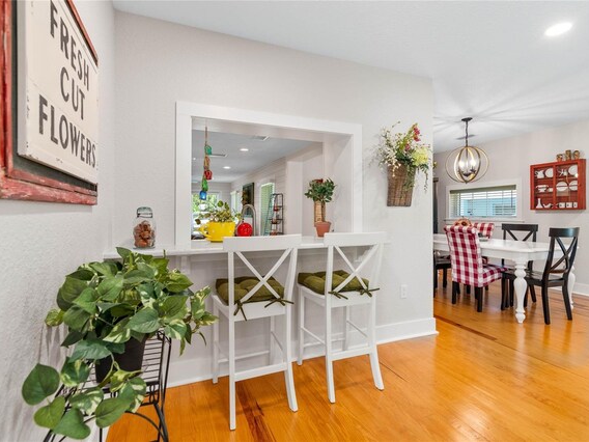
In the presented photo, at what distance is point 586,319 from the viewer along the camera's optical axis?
11.3 feet

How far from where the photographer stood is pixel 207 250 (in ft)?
6.51

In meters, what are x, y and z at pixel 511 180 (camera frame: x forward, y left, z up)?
(5.40, -3.72, 0.70)

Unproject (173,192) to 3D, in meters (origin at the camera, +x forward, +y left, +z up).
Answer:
(2.21, 0.84, 0.20)

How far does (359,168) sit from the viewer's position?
2.80 metres

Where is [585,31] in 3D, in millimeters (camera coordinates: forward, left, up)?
(2356, -2173, 1413)

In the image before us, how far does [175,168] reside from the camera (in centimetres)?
221

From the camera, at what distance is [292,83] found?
256 cm

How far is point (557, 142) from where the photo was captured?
479 centimetres

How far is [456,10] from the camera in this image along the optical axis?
6.86 feet

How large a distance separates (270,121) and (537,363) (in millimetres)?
2772

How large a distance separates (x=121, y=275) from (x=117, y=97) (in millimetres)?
1648

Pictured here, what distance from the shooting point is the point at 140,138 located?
6.98 feet

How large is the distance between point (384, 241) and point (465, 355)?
1.32 meters

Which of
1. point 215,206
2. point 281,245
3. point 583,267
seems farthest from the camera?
point 583,267

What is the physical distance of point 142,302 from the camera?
85 centimetres

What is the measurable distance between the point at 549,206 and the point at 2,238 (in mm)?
6119

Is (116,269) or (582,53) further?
(582,53)

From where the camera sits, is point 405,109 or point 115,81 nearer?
point 115,81

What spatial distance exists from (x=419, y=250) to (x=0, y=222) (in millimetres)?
2994

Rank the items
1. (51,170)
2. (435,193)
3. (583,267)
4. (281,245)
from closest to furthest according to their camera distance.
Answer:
(51,170) → (281,245) → (583,267) → (435,193)

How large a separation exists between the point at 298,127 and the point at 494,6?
4.93ft

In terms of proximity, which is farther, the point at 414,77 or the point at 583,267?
the point at 583,267
